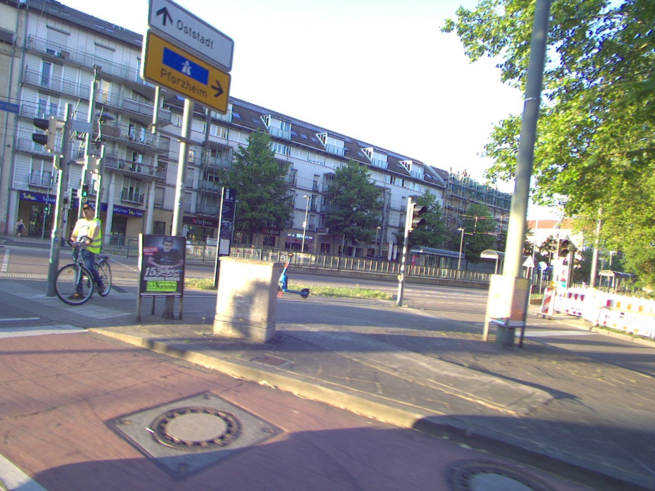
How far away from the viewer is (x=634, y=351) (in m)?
10.4

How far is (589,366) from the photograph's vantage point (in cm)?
687

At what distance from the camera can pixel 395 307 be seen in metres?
12.9

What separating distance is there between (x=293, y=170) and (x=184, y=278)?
50509 mm

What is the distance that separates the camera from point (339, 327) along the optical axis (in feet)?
22.4

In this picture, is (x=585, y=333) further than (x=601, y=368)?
Yes

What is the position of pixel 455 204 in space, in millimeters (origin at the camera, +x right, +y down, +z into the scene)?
(23858, -7394, 77776)

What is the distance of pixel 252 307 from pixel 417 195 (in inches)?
2697

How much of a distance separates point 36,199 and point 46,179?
1912 millimetres

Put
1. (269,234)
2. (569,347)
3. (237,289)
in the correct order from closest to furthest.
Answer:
(237,289) → (569,347) → (269,234)

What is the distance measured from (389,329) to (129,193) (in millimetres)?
39512

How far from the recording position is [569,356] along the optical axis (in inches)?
299

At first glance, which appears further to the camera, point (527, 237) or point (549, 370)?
point (527, 237)

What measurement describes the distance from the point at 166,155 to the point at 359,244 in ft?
90.7

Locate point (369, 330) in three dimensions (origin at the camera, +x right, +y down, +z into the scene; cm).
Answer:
(72, 141, 697)

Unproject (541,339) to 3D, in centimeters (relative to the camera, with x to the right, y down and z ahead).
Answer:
(520, 221, 1013)

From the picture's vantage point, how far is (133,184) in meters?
40.6

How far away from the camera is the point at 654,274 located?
2591cm

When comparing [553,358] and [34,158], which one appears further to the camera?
[34,158]

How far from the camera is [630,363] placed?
838 centimetres

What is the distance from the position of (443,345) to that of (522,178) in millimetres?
3419

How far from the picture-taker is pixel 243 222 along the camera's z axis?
145 ft

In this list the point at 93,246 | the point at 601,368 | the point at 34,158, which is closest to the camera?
the point at 601,368
